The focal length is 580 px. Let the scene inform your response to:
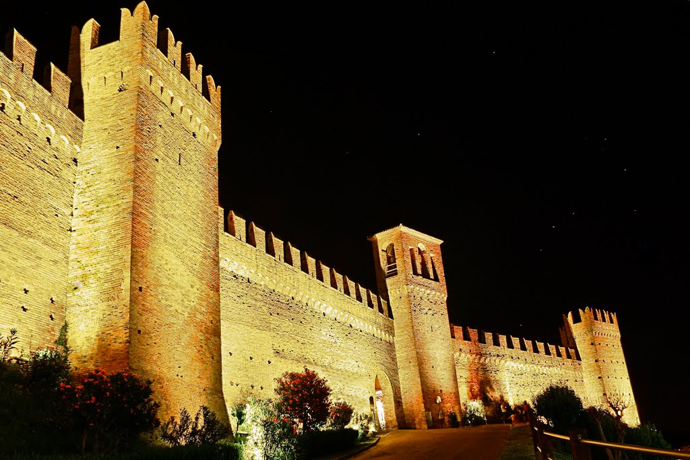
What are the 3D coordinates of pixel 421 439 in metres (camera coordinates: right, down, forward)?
(2.08, 5.71, 15.81)

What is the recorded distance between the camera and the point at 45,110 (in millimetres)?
10867

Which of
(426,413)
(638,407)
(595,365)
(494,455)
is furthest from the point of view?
(638,407)

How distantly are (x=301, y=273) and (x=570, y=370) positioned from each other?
22.5 metres

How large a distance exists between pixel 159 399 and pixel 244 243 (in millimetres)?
6153

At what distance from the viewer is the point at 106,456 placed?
288 inches

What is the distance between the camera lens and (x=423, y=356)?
23906mm

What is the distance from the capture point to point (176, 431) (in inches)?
392

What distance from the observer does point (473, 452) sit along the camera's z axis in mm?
11695

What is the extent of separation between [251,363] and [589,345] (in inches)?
1103

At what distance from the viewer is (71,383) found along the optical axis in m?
8.98

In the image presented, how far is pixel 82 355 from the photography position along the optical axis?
32.4 feet

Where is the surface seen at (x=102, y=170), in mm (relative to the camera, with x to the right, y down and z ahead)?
(-4781, -1167, 11422)

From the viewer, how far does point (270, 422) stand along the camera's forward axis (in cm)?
1160

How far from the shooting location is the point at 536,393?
30688mm

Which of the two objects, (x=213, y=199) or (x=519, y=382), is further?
(x=519, y=382)

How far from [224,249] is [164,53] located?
4.90 metres

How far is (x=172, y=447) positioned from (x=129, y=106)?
6.75 meters

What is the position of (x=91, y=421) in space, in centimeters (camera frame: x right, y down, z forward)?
(-366, 277, 838)

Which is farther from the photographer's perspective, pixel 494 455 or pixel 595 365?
pixel 595 365

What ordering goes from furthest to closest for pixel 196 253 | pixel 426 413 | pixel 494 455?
pixel 426 413
pixel 196 253
pixel 494 455

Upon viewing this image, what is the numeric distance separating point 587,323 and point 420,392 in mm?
18246
